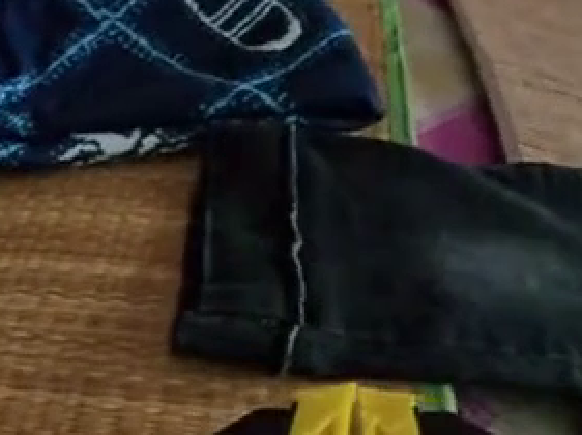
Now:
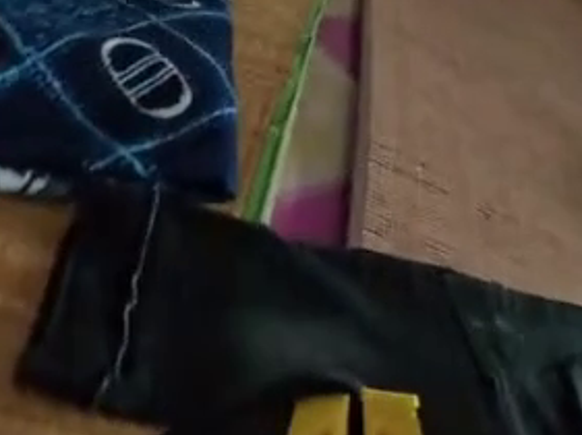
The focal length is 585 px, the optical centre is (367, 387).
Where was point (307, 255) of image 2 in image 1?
[473, 174]
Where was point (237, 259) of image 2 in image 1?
[401, 186]
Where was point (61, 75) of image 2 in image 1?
[145, 31]
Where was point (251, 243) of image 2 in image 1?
[411, 167]
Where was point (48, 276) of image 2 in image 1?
[185, 234]
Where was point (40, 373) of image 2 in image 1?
[205, 341]
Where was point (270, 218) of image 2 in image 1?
[419, 141]
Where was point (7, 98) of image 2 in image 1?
[90, 64]
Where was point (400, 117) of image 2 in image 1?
[504, 36]
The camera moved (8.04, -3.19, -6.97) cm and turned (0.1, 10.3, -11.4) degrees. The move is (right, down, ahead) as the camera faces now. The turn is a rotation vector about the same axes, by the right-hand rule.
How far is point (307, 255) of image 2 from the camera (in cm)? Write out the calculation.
Same point in image 1: (473, 174)
Lens distortion: too large to triangulate
Depth ~ 46.6 cm
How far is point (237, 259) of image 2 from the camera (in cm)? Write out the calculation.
Same point in image 1: (401, 186)
Lens distortion: too large to triangulate
Depth ~ 42.3 cm
